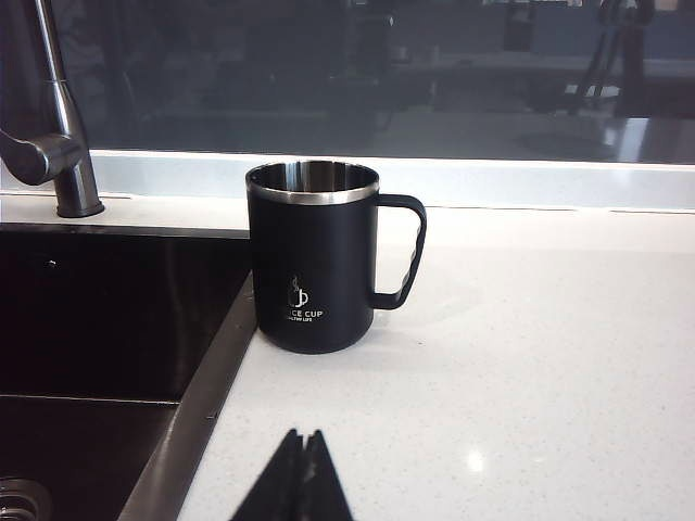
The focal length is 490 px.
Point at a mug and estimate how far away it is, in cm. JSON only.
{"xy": [312, 262], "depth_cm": 29.1}
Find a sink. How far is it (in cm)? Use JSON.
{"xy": [194, 403], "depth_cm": 27.3}
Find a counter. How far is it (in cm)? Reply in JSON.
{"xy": [543, 358], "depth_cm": 32.1}
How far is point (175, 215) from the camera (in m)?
0.56
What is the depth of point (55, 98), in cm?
51.4
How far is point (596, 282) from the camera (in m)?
0.42
